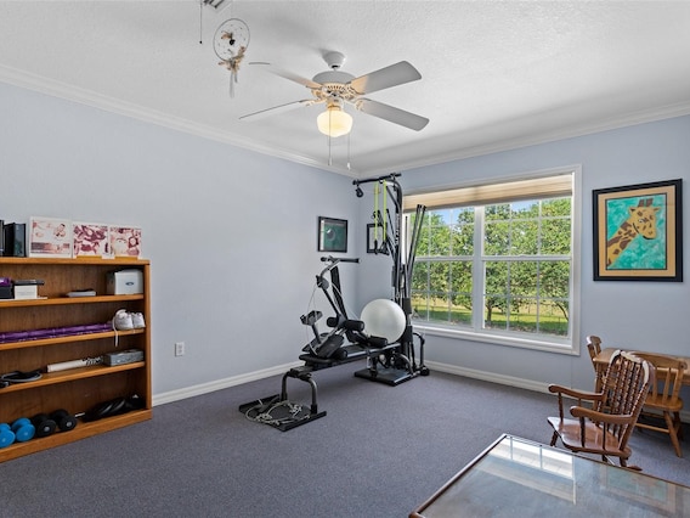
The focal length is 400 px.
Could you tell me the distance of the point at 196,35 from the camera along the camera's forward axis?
7.86 feet

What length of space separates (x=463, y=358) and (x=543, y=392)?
919mm

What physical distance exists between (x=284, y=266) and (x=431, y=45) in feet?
9.93

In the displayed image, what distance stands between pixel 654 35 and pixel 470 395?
316cm

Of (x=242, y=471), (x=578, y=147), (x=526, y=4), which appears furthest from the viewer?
(x=578, y=147)

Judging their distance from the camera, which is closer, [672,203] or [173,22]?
[173,22]

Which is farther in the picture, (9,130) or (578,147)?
(578,147)

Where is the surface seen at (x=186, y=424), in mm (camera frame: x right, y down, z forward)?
(-1280, 1339, 3202)

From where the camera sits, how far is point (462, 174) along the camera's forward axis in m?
4.76

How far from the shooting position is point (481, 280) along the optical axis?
4.66 metres

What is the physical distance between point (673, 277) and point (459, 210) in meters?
2.22

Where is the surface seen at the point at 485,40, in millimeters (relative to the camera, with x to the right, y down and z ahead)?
(855, -1328, 2403)

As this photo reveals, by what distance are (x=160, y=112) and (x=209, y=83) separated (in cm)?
87

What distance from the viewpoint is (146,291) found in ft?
10.9

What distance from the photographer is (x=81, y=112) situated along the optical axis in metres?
3.22

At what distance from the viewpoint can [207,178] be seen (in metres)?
4.04

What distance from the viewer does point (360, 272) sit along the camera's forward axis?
5846 mm

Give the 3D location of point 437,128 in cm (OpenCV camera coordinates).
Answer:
(93, -131, 395)

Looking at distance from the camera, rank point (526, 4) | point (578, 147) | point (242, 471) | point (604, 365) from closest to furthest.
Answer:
point (526, 4) → point (242, 471) → point (604, 365) → point (578, 147)

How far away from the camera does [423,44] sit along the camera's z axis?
245cm

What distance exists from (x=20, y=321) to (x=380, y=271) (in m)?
3.96

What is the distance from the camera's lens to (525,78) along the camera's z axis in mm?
2884

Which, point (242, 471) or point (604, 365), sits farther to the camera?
point (604, 365)
